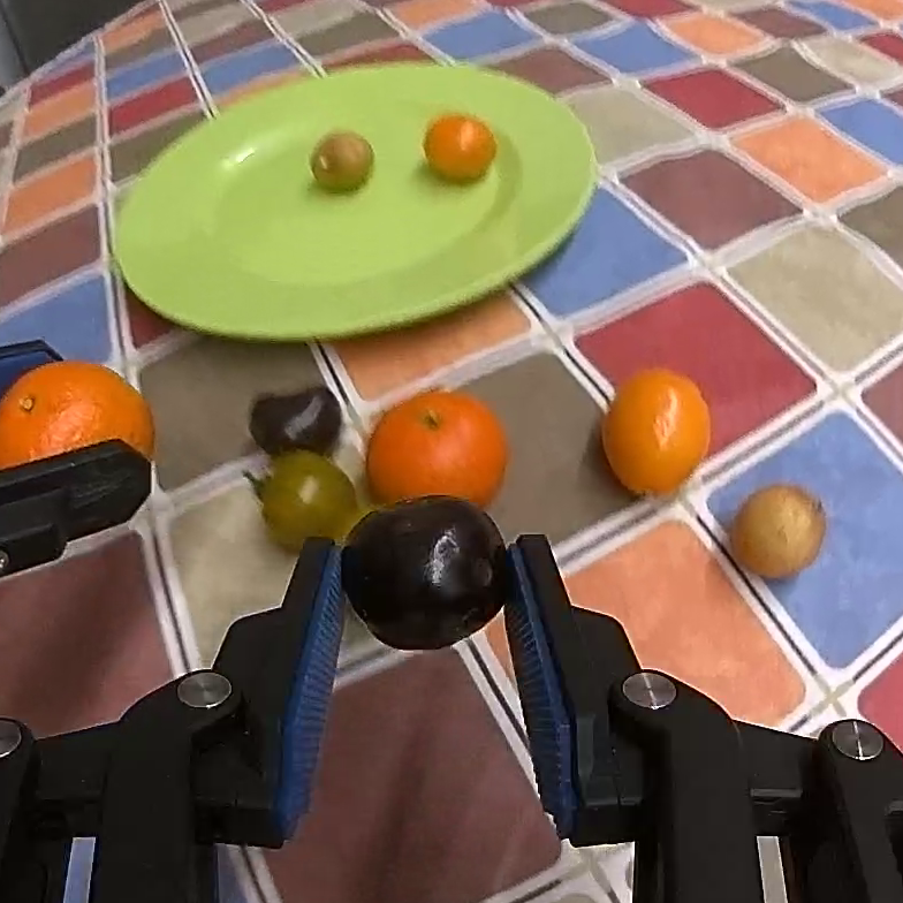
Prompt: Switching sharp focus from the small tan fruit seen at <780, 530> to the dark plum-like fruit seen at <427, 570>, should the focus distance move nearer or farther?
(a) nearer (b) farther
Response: (a) nearer

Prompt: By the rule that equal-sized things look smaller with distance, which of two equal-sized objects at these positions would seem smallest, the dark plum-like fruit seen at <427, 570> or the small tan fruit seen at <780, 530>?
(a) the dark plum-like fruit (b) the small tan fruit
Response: (b) the small tan fruit

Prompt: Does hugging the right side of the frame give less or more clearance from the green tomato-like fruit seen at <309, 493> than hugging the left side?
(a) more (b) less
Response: (a) more

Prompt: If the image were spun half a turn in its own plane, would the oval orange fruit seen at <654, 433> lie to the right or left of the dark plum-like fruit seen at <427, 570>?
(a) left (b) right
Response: (a) left

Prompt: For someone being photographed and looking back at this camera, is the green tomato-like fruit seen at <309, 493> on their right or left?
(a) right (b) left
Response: (a) right

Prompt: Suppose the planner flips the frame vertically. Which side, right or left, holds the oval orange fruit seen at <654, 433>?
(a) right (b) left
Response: (a) right

